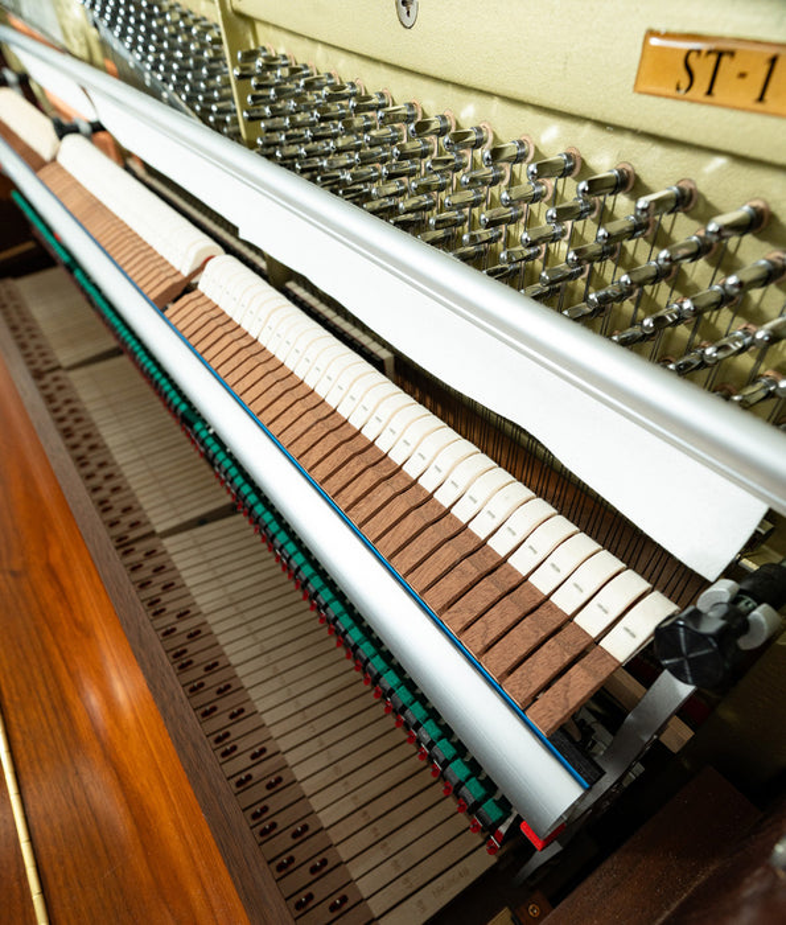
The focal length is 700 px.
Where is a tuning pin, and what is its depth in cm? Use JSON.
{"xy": [739, 221], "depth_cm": 23.2}
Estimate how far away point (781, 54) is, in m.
0.199
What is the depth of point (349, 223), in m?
0.276
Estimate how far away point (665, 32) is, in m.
0.226
